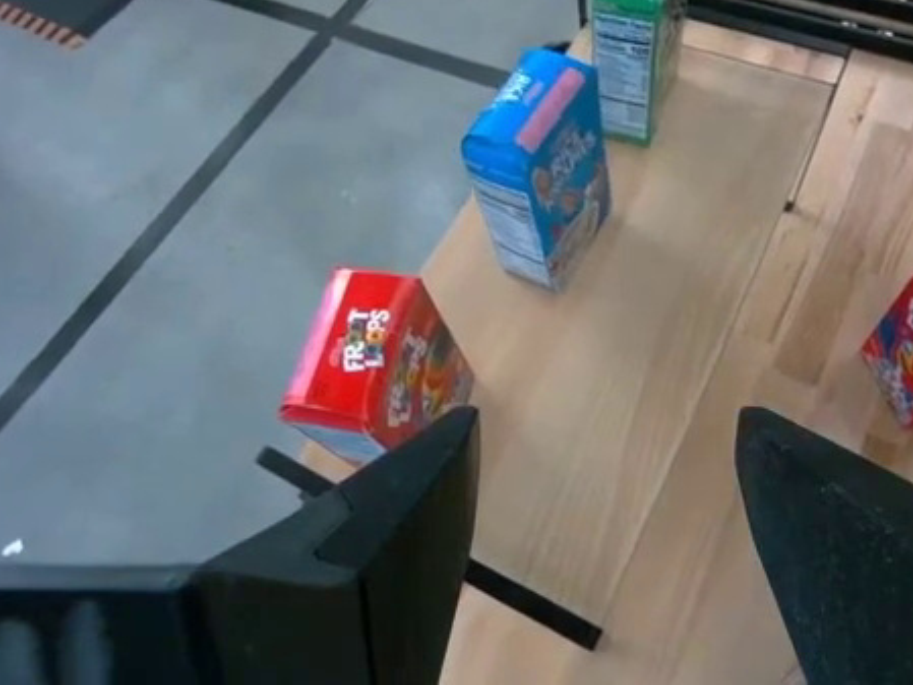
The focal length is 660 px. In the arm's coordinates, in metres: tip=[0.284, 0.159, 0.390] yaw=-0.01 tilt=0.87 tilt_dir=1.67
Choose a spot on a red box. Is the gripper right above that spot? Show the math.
Red box: at (375, 366)
Going straight down, the gripper lands at: (648, 633)
Gap right in the picture ≈ -0.102 m
Gap up in the picture ≈ 0.080 m
Picture right, in the arm's axes = (cos(yaw), sin(yaw)) = (cos(-0.01), sin(-0.01)) = (1.000, -0.010)
Picture up, in the arm's axes = (-sin(yaw), cos(yaw)) = (0.010, 1.000)
Move = gap right * picture right + gap up * picture up = -0.102 * (1.000, -0.010) + 0.080 * (0.010, 1.000) = (-0.101, 0.081) m
Goal = tip + move = (0.284, 0.159) + (-0.101, 0.081) = (0.183, 0.240) m
Distance to move = sqrt((-0.101)^2 + 0.081^2) = 0.129 m
Lined up (within 0.02 m)? 0.129 >= 0.02, so no
